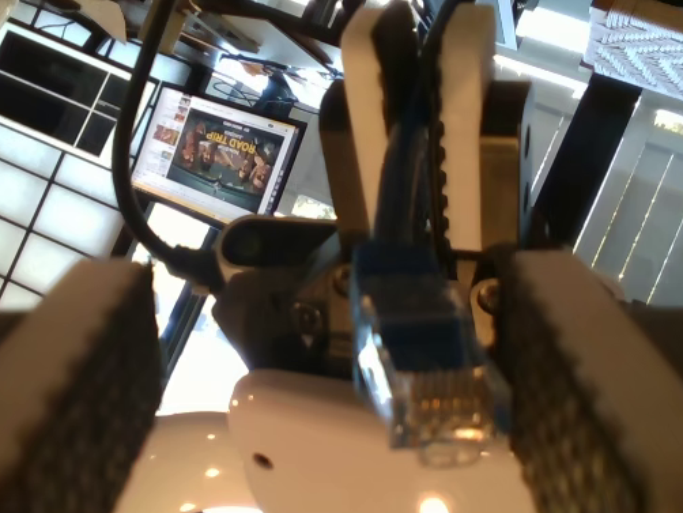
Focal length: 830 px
Question: Estimate how far the point at (245,159) lies from the point at (184,116) in the physical scene. [meters] Leave out the unit.
Answer: 0.2

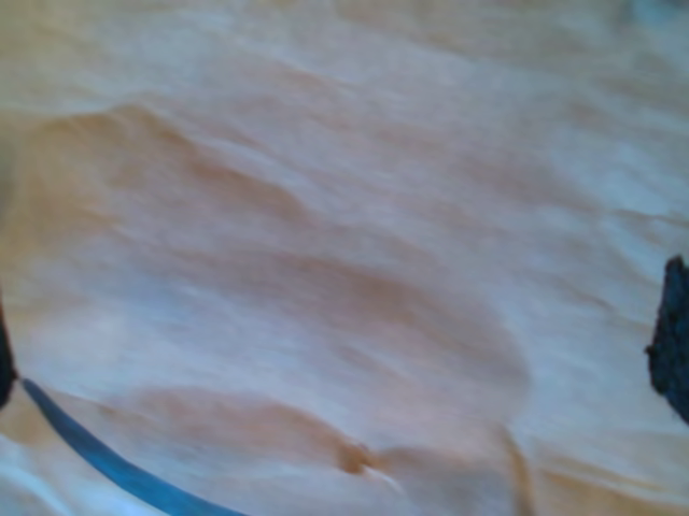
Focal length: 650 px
Question: Estimate how far the thin blue strip seen at (98,463) lies from the point at (301,484) in the physical scene. [meters] Leave out the unit.
Answer: 0.1

